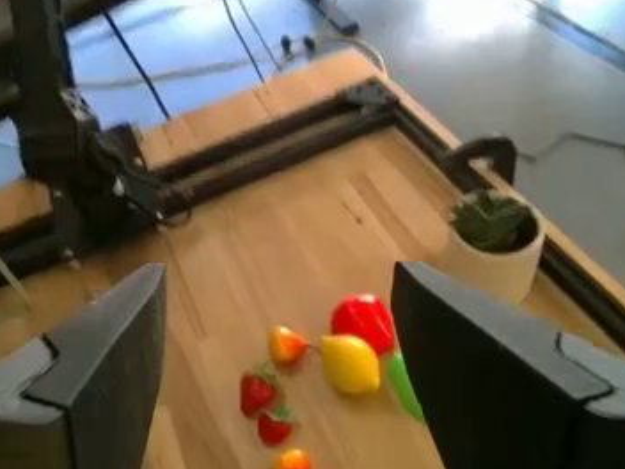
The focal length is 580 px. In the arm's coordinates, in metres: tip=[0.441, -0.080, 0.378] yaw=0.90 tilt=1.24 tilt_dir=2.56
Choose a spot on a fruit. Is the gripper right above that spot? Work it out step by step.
Fruit: at (340, 357)
Where the gripper would land: below the image
Gap right in the image ≈ -0.007 m
Gap up in the image ≈ 0.197 m
Image right, in the arm's axes = (cos(yaw), sin(yaw)) = (cos(0.90), sin(0.90)) = (0.622, 0.783)
Image up, in the arm's axes = (-sin(yaw), cos(yaw)) = (-0.783, 0.622)
Move = gap right × image right + gap up × image up = -0.007 × (0.622, 0.783) + 0.197 × (-0.783, 0.622) = (-0.159, 0.117) m
Target = tip + move = (0.441, -0.080) + (-0.159, 0.117) = (0.282, 0.037) m
Length of the move = √((-0.159)² + 0.117²) = 0.197 m
Lined up (within 0.02 m)? 0.197 ≥ 0.02, so no
